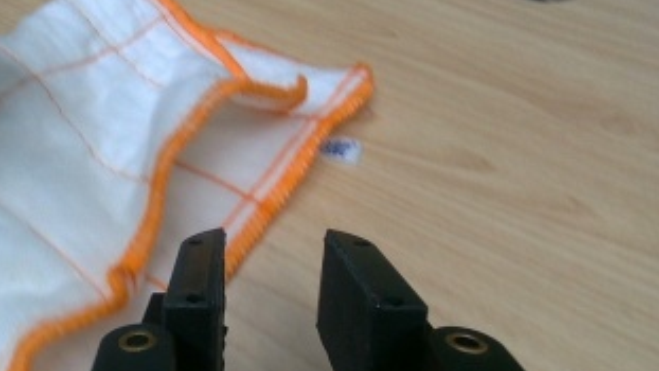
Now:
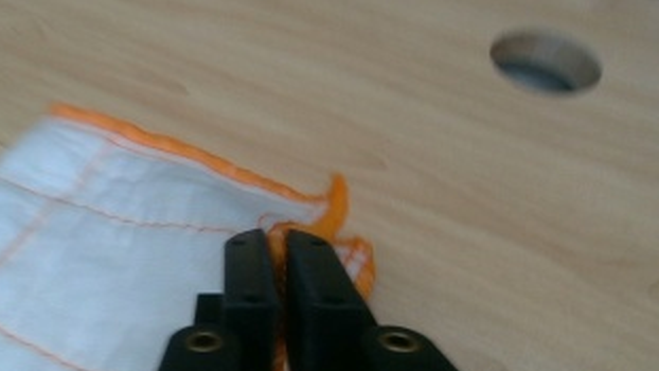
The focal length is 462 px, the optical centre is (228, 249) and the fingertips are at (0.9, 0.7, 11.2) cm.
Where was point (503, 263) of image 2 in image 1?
[487, 100]
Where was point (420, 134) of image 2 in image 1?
[426, 18]
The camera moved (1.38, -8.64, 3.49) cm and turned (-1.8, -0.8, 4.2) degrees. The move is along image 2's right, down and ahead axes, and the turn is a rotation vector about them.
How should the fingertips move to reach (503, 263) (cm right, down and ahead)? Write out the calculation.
Match in image 1: (487, 100)
Lens distortion: small
Without the rotation = (487, 100) rotated by (1.8, 0.8, -4.2) degrees = (486, 63)
Parallax in y = 63 − 263 = -200 px
Pixels from centre = 63 − 249 = -186 px
Depth = (focal length × move down − pixels from centre × move ahead) ÷ parallax = (462 × (-8.64) − (-186) × 3.49) ÷ (-200) = (-3991.68 − (-649.14)) ÷ (-200) = -3342.54 ÷ (-200) = 16.7 cm
Right of the camera = (x − centre x) × depth ÷ focal length = (503 − 228) × 16.7 ÷ 462 = 9.9 cm
Down from the camera = (y − centre y) × depth ÷ focal length = (263 − 249) × 16.7 ÷ 462 = 0.5 cm
Offset = (right, down, depth) − fingertips = (9.9, 0.5, 16.7) − (0.9, 0.7, 11.2) = (9.0, -0.2, 5.5) cm
Between the fingers? no
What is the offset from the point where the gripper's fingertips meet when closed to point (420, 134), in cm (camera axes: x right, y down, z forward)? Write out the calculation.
Match in image 1: (426, 18)
Lens distortion: small
Without the rotation = (426, 18) rotated by (1.8, 0.8, -4.2) degrees = (419, -16)
Parallax in y = -16 − 134 = -150 px
Pixels from centre = -16 − 249 = -265 px
Depth = (focal length × move down − pixels from centre × move ahead) ÷ parallax = (462 × (-8.64) − (-265) × 3.49) ÷ (-150) = (-3991.68 − (-924.85)) ÷ (-150) = -3066.83 ÷ (-150) = 20.4 cm
Right of the camera = (x − centre x) × depth ÷ focal length = (420 − 228) × 20.4 ÷ 462 = 8.5 cm
Down from the camera = (y − centre y) × depth ÷ focal length = (134 − 249) × 20.4 ÷ 462 = -5.1 cm
Offset = (right, down, depth) − fingertips = (8.5, -5.1, 20.4) − (0.9, 0.7, 11.2) = (7.6, -5.8, 9.2) cm
Between the fingers? no
